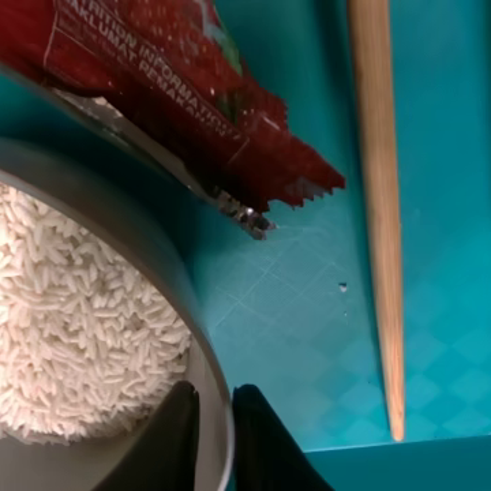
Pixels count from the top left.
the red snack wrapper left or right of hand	left
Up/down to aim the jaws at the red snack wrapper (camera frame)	up
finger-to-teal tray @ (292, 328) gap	0.05 m
